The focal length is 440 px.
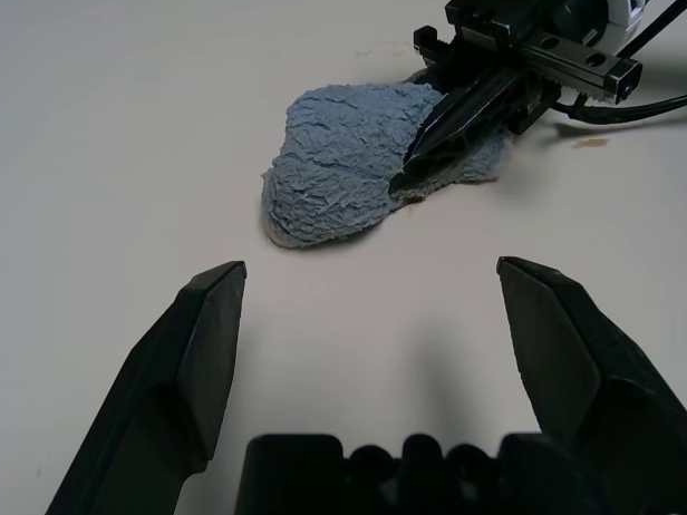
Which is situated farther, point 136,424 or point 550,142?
point 550,142

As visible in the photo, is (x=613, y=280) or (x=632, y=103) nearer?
(x=613, y=280)

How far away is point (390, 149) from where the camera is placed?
0.192 metres

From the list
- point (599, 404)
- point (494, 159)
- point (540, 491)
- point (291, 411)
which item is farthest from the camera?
point (494, 159)

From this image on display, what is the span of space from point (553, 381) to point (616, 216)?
0.165m

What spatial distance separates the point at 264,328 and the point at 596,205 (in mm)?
176

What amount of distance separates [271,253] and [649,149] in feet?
0.728

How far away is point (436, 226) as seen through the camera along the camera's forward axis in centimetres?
21.4

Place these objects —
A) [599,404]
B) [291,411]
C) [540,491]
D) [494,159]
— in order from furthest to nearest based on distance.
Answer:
[494,159]
[291,411]
[599,404]
[540,491]

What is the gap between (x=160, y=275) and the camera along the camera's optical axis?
0.191 m

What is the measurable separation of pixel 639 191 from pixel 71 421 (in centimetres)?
28.0

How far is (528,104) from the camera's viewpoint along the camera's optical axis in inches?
8.61

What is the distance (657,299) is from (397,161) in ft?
0.416

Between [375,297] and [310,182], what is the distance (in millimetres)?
56

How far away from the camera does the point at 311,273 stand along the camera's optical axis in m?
0.195

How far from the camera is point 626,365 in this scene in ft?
0.247

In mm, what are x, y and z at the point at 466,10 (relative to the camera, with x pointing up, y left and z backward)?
(113, -56, -201)

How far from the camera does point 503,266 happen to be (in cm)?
12.0

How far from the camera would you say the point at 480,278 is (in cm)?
19.6

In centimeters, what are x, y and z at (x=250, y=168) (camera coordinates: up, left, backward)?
(4.8, 5.0, -23.6)

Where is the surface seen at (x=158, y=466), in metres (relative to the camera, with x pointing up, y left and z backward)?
(-0.037, 0.032, -0.076)

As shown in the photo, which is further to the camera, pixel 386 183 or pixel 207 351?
pixel 386 183

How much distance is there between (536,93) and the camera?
215 millimetres
